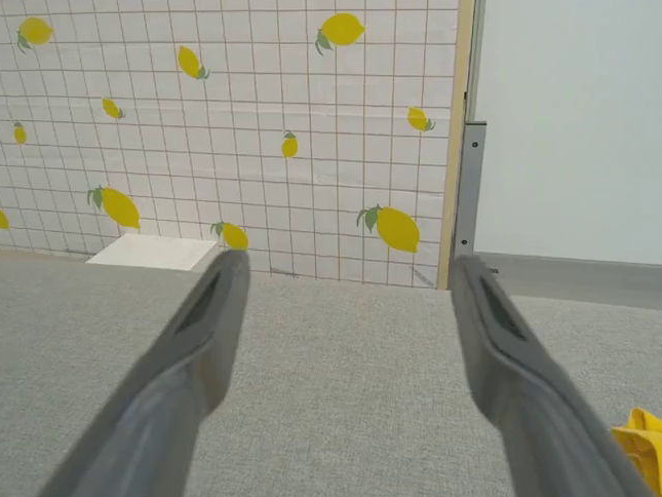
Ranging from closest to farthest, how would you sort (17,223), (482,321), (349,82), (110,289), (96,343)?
(482,321), (96,343), (110,289), (349,82), (17,223)

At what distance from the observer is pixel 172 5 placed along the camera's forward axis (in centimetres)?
85.5

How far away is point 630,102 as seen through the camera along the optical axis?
91.8 centimetres

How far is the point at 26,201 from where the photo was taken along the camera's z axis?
1.130 m

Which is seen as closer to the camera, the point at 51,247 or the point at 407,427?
the point at 407,427

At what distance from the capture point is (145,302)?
0.451 metres

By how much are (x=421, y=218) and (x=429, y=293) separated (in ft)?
1.523

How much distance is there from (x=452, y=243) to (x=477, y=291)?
2.868ft

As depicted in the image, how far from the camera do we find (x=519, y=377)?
0.078m

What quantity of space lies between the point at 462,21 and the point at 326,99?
0.828 ft

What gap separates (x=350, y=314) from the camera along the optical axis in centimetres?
43.3

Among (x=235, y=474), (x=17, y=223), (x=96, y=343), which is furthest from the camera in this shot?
(x=17, y=223)

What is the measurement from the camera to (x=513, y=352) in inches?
3.21

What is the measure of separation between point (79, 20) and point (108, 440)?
104.2cm

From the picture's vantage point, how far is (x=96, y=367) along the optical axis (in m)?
0.366

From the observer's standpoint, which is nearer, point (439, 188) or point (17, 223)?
point (439, 188)

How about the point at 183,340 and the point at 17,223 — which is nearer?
the point at 183,340

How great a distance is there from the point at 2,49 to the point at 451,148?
0.886 metres

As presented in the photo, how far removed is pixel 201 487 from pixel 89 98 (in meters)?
0.903

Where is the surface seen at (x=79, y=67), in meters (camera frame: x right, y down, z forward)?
(-0.479, -0.346, 0.946)

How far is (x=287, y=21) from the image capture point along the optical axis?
2.715ft

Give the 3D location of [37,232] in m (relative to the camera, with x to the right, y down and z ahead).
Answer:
(-0.677, -0.037, 1.165)

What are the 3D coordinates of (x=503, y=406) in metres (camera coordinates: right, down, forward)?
(0.027, 0.025, 0.082)
